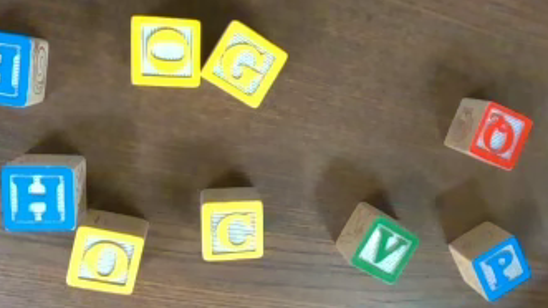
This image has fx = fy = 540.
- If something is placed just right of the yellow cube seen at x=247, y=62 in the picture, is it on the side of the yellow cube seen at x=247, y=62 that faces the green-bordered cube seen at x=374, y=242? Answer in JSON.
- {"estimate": "yes"}
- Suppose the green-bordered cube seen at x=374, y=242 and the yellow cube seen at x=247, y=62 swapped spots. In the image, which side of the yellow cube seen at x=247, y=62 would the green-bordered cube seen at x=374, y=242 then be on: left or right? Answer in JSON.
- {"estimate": "left"}
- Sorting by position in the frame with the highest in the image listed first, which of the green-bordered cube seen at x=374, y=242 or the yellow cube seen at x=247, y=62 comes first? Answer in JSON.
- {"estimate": "the yellow cube"}
